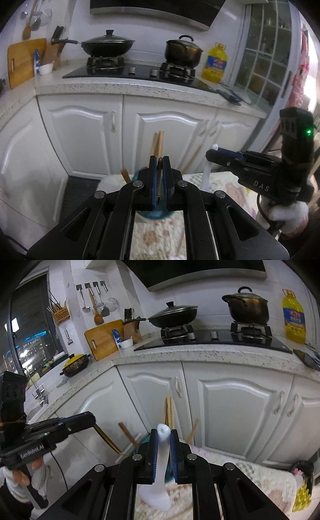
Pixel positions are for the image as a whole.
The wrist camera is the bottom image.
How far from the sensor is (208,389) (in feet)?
1.546

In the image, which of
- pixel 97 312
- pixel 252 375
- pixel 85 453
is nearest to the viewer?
pixel 252 375

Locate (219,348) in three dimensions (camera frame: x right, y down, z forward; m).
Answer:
(0.191, -0.176, 0.345)

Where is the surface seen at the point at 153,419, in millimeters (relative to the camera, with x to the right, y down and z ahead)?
(-56, 129, 893)

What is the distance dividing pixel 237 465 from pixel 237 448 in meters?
0.386

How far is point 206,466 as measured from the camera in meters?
0.067

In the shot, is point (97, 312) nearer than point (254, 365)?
No

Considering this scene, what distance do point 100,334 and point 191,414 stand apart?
3.003 feet

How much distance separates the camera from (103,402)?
0.699m

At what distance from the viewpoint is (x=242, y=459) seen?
603 mm

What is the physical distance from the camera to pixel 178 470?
0.231ft

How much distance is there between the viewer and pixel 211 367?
0.406m

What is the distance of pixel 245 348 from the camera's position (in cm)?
30.0

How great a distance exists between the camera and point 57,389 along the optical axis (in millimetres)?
642

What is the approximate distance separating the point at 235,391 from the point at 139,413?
713mm

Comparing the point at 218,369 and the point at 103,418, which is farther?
the point at 103,418

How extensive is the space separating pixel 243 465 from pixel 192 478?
13.01 inches

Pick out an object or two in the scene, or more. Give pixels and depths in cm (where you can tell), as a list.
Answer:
- white ceramic spoon (160, 468): 12.8 cm
- brass utensil (109, 441)
